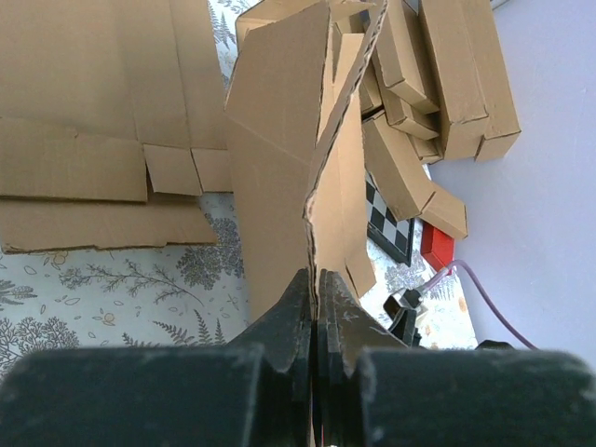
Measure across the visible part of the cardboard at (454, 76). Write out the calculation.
Physical size ≈ 6.6 cm
Endpoints: (435, 80), (477, 73)
Size in pixels = sqrt((477 - 435)^2 + (80 - 73)^2) = 43 px
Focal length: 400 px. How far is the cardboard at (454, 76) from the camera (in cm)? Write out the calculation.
Depth = focal length * physical size / size in pixels = 400 * 6.6 / 43 = 61.4 cm
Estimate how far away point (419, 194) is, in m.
0.692
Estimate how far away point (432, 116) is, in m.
0.729
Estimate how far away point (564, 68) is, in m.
0.764
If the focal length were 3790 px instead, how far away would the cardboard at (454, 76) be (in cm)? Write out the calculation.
Depth = focal length * physical size / size in pixels = 3790 * 6.6 / 43 = 581.7 cm
